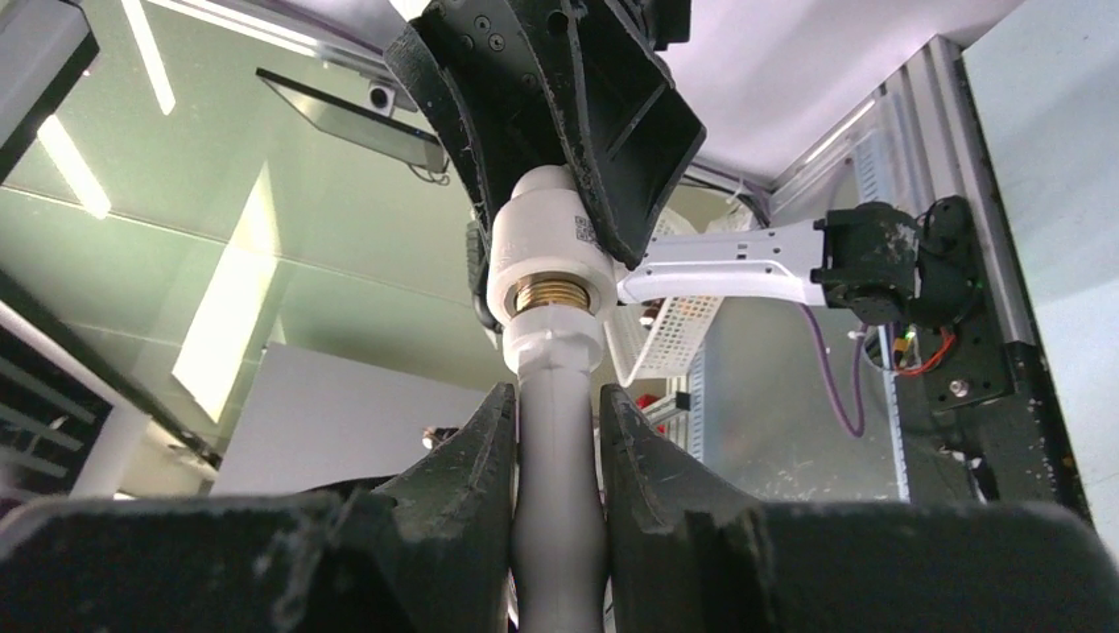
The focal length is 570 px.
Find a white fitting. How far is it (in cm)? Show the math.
Position in the image: (545, 244)
Endpoints: (493, 248), (595, 241)
Apparent size = sqrt((595 - 493)^2 + (248 - 241)^2) = 102 px
Physical size: about 2.9 cm
Depth = focal length * physical size / apparent size = 570 * 2.9 / 102 = 16.2 cm
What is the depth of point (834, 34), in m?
0.635
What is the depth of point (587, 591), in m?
0.107
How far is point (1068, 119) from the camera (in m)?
0.461
